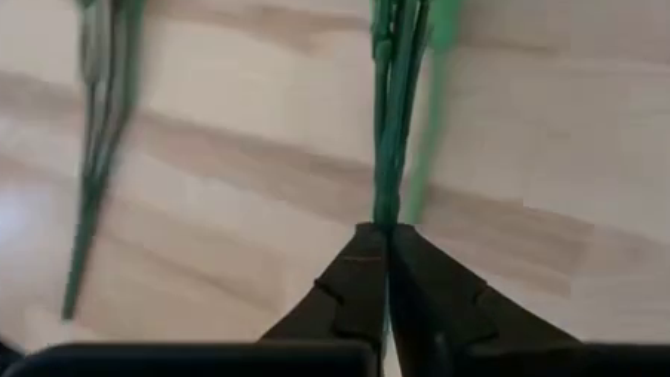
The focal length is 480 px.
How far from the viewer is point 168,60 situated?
18.3 cm

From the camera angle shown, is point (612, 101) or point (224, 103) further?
point (224, 103)

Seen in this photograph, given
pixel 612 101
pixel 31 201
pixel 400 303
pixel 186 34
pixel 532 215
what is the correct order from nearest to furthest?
pixel 400 303
pixel 612 101
pixel 532 215
pixel 186 34
pixel 31 201

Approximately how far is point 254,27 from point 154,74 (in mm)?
52

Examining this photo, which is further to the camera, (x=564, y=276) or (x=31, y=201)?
(x=31, y=201)

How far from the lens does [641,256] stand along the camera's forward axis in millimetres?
136

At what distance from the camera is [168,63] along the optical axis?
18.3 centimetres

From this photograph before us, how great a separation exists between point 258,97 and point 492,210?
8.9 cm

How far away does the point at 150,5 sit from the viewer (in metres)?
0.177

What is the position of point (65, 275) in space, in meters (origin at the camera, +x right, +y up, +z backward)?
(-0.149, -0.048, -0.268)

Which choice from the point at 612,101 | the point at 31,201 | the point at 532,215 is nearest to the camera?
the point at 612,101

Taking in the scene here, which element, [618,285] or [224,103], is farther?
[224,103]

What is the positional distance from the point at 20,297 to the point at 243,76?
0.234 m

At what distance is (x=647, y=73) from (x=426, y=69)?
5.7 cm

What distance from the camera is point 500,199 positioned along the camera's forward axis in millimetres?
147

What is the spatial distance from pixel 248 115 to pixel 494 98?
0.286ft

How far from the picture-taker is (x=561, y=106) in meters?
0.130

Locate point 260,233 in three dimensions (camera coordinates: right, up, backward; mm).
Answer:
(-30, -18, -194)

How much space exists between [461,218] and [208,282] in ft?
0.396

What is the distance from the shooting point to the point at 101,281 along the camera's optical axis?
0.254 m

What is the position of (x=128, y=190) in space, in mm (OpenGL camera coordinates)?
(-95, -1, -219)

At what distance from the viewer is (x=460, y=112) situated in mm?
143

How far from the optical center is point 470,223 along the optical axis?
15.4cm
